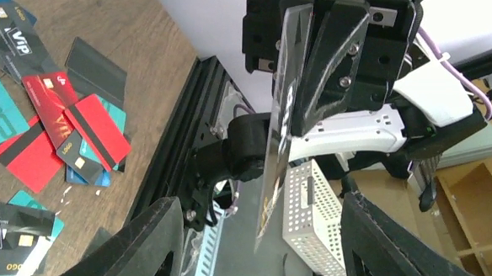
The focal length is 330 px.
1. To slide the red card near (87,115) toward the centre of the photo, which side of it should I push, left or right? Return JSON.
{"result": "left"}
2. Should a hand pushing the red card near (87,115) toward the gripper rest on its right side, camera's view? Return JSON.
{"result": "no"}
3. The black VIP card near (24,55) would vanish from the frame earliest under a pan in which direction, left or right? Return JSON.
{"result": "right"}
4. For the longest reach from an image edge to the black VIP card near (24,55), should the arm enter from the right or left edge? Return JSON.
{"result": "right"}
